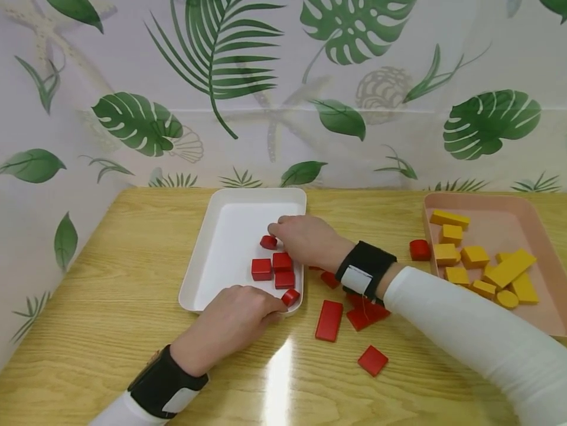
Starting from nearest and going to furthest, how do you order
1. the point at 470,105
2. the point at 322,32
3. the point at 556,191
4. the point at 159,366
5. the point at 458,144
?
the point at 159,366, the point at 322,32, the point at 470,105, the point at 458,144, the point at 556,191

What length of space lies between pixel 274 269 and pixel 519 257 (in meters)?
0.392

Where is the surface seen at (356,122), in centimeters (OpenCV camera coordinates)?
(12.1, -16.5, 49.9)

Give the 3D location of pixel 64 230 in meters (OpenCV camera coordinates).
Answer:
(-0.378, 0.033, 0.549)

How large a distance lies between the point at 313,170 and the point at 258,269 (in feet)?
0.794

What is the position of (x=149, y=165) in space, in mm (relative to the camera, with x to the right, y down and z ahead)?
(-276, -109, 646)

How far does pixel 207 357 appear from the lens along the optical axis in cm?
34.4

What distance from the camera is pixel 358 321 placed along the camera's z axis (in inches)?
17.70

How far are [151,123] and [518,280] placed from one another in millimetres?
667

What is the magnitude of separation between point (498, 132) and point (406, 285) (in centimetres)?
35.8

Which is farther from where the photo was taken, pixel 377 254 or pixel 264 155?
pixel 264 155

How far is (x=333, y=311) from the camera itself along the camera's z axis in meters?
0.457

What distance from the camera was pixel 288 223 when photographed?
17.44 inches

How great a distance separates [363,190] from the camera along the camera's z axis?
636 mm

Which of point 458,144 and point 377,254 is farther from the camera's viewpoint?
point 458,144

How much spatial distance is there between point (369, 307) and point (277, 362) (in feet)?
0.524

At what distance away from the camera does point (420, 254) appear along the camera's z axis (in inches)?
19.71

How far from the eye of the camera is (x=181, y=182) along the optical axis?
2.250 ft

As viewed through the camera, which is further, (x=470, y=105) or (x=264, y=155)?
(x=264, y=155)

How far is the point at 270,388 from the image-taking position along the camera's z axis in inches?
16.03

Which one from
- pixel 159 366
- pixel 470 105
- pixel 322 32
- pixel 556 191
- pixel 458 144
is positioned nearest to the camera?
pixel 159 366

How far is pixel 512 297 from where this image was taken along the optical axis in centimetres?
43.4

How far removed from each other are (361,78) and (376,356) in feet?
1.417
